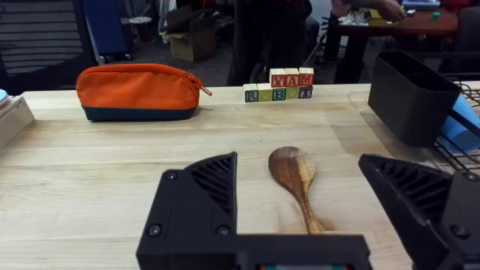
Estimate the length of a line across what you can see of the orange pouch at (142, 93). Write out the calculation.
Actual size ≈ 10.6 cm
Opposite edges: (142, 63), (143, 120)
Size in the image = √((143 − 142)² + (120 − 63)²) = 57 px
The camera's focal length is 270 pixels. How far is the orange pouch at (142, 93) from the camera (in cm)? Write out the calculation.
Distance from the camera = focal length × actual size / size in the image = 270 × 10.6 / 57 = 50.2 cm
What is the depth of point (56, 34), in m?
1.20
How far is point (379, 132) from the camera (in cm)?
49.9
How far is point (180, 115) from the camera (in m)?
0.54
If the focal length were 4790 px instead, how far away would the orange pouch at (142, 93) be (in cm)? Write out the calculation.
Distance from the camera = focal length × actual size / size in the image = 4790 × 10.6 / 57 = 890.8 cm
